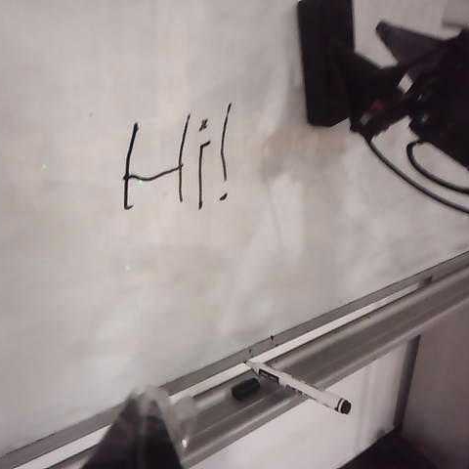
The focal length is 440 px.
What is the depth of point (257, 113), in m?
0.436
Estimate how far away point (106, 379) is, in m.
0.440
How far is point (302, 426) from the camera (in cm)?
123.2
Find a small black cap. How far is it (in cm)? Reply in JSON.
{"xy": [244, 388], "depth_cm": 52.3}
